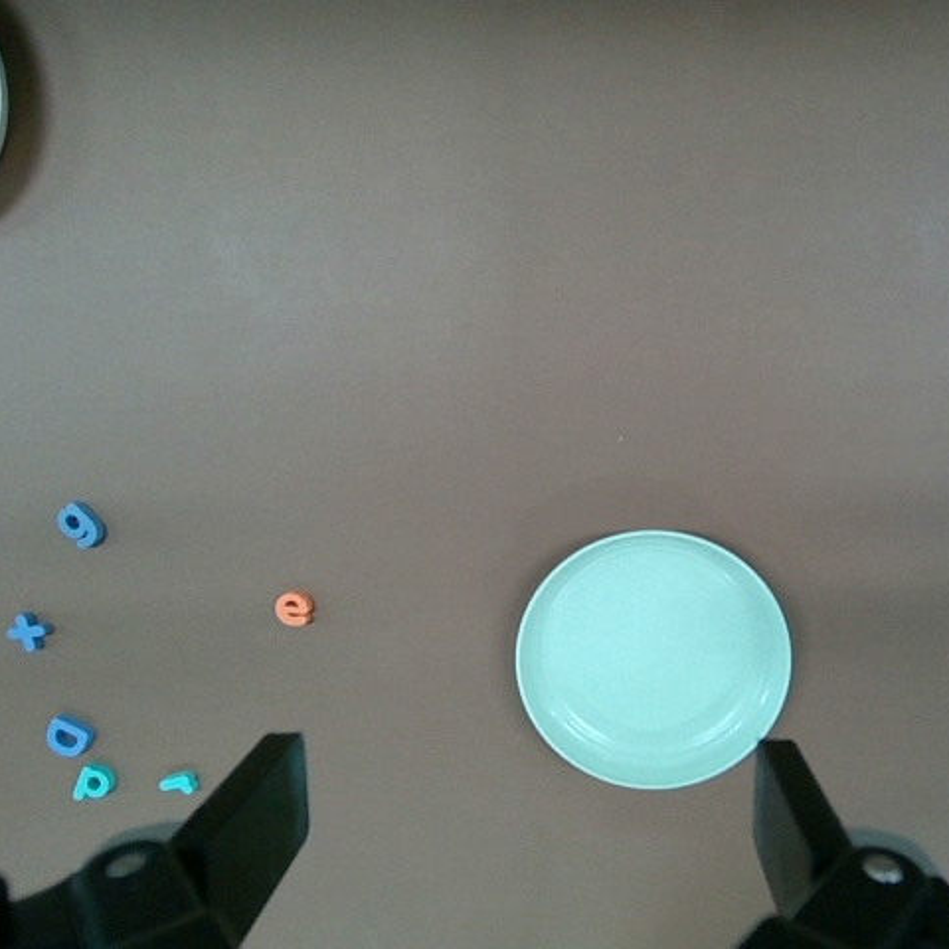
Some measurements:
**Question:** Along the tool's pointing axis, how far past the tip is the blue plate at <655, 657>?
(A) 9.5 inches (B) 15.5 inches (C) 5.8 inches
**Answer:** B

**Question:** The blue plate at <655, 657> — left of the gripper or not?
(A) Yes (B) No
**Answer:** B

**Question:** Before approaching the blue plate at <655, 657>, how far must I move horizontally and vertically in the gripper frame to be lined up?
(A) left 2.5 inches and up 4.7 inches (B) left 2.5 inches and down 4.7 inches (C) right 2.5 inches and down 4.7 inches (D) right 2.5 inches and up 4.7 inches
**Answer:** C

